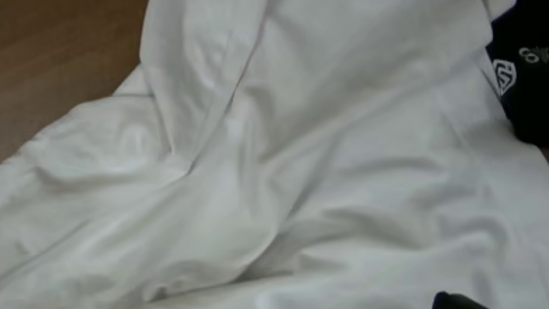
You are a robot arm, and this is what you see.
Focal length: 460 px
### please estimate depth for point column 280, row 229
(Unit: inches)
11.0 inches

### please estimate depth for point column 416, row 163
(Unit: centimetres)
26.3 centimetres

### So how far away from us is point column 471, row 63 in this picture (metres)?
0.255 metres

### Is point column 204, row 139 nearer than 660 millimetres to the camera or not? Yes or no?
yes

